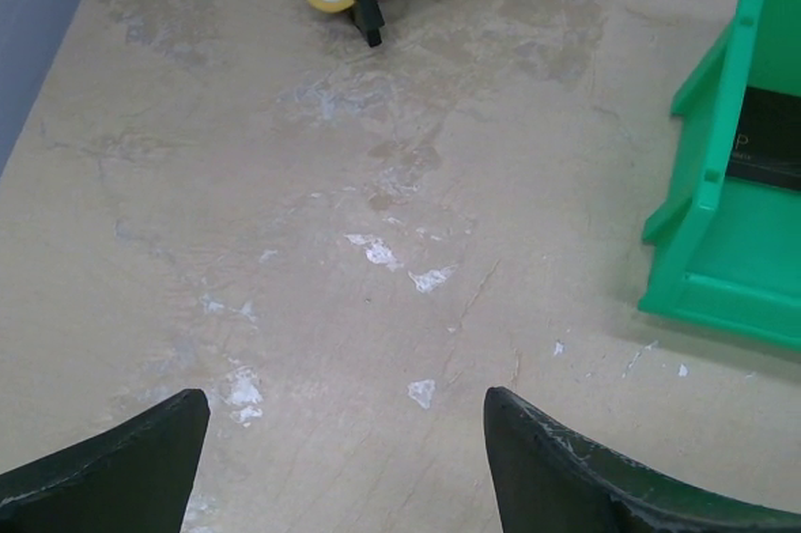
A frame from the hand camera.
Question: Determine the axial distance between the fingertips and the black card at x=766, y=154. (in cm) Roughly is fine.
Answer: 20 cm

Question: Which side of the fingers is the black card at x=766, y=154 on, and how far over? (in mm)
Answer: 251 mm right

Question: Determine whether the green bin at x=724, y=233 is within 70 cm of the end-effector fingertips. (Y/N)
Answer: Y

